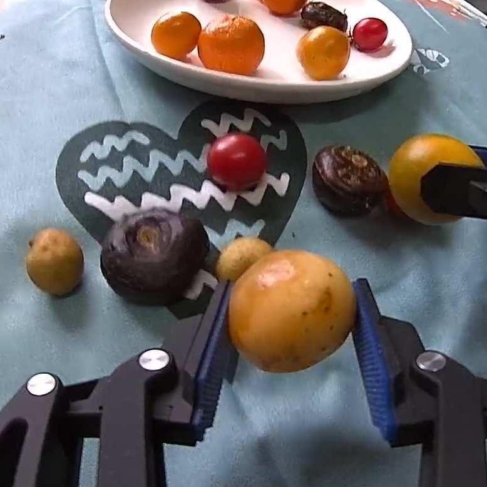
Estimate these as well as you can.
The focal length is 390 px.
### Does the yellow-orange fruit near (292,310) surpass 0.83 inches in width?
yes

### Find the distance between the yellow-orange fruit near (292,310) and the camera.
I'd say 96 millimeters.

